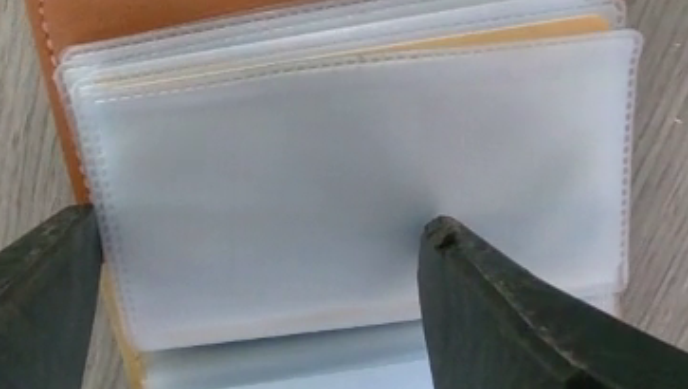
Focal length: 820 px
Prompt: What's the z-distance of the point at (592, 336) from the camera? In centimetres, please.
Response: 9.1 centimetres.

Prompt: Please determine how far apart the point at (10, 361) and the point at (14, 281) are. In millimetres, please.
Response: The distance is about 11 millimetres.

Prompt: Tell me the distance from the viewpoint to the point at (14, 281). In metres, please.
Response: About 0.104 metres from the camera.

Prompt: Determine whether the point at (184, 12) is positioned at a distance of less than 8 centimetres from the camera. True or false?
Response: False.

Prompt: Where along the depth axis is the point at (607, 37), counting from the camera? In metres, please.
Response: It's 0.141 metres away.

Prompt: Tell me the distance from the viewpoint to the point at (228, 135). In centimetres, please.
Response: The depth is 13.9 centimetres.

